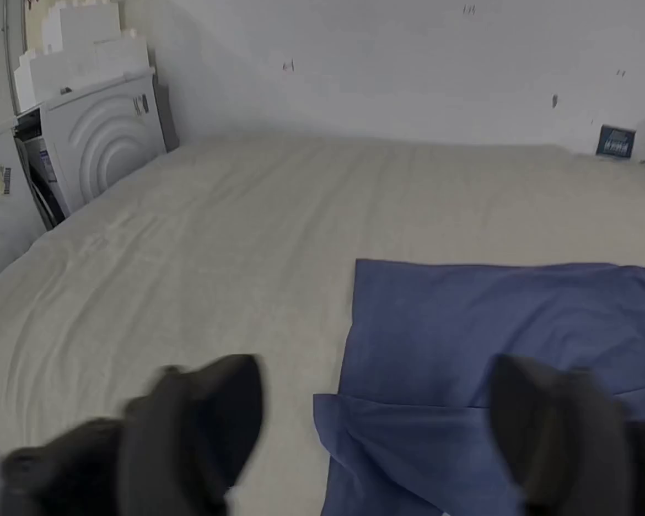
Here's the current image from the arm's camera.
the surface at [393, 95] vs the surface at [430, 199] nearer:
The surface at [430, 199]
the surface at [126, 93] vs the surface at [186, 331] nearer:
The surface at [186, 331]
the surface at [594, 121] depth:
0.760 m
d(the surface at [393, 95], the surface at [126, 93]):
1.032 m
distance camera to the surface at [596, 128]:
0.771 m
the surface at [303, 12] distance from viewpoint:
0.875 m
